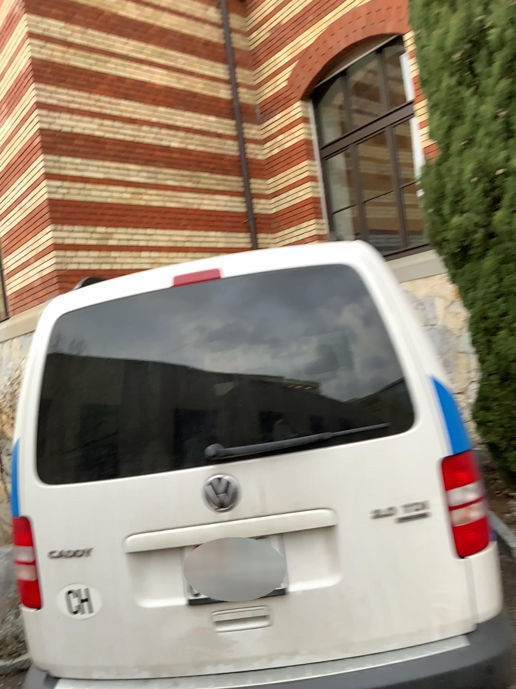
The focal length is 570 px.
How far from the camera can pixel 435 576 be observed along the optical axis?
1.70 metres

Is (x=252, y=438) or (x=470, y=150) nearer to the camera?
(x=252, y=438)

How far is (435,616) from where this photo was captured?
1697 millimetres

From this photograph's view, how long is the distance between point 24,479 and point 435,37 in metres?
3.80

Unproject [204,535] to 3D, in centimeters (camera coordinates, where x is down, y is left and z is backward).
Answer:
(60, 16, -172)

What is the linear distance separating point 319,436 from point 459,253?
276cm

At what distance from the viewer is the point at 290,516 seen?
168 cm

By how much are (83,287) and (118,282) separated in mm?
131

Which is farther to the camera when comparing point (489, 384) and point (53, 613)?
point (489, 384)

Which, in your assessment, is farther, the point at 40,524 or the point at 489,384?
the point at 489,384

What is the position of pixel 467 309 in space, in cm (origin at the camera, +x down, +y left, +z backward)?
(-19, -147, -398)

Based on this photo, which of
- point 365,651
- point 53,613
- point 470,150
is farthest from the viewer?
point 470,150

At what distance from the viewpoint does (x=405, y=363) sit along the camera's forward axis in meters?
1.77

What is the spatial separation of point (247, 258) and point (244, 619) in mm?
1124

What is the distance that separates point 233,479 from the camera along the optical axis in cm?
171

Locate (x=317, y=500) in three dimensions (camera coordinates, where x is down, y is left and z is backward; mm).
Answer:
(484, -179, -1691)

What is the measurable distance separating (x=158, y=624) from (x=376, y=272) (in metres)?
1.30

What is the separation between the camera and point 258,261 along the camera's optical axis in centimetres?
191

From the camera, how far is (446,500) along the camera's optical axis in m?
1.72

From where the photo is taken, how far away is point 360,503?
1691 mm

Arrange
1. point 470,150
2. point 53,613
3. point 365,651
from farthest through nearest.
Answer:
point 470,150
point 53,613
point 365,651

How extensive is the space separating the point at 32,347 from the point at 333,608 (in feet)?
4.23

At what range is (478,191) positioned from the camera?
12.3ft
